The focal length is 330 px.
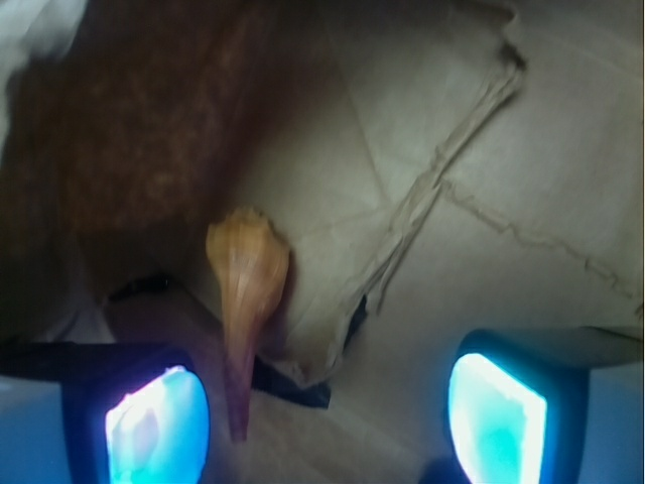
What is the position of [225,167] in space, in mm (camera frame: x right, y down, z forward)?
(-35, -34, 142)

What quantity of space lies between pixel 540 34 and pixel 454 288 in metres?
0.088

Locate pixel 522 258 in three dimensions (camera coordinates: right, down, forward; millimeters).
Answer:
(71, 4, 106)

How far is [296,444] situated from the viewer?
125mm

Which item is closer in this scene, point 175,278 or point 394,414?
point 394,414

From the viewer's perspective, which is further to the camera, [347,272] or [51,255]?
[347,272]

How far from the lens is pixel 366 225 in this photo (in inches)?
4.80

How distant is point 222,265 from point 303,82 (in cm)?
7.6

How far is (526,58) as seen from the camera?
9.9 cm

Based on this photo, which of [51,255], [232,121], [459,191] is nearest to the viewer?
[51,255]

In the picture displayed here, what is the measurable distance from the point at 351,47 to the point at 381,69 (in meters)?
0.014

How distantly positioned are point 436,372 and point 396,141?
0.085 m

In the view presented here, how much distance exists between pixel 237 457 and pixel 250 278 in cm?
6.4

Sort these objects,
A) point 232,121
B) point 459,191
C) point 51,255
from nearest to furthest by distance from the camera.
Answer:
point 51,255, point 459,191, point 232,121

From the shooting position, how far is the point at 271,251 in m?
0.114

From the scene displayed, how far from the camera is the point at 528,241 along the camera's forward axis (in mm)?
105

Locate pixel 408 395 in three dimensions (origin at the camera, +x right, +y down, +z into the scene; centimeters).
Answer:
(3.9, 5.7, 12.4)

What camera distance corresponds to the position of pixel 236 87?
5.29 inches

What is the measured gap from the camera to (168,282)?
0.157 m

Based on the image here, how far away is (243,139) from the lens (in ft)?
0.451

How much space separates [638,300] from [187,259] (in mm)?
172

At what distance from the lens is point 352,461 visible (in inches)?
5.00
